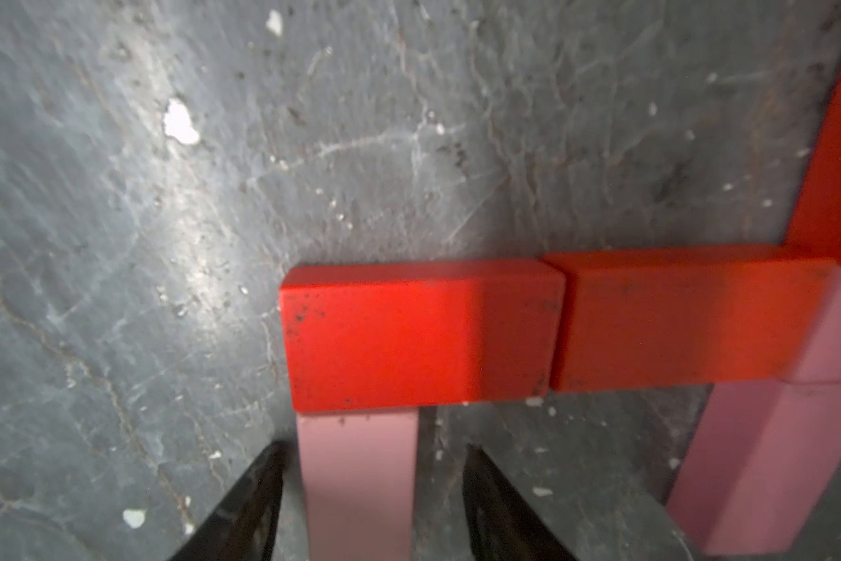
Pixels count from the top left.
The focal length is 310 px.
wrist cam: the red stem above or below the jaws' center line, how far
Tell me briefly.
Go 4.7 cm up.

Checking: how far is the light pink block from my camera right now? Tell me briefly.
Depth: 8.3 cm.

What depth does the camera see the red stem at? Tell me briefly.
I'd estimate 6.9 cm.

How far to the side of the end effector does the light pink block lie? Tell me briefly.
Best guess: 0.6 cm left.

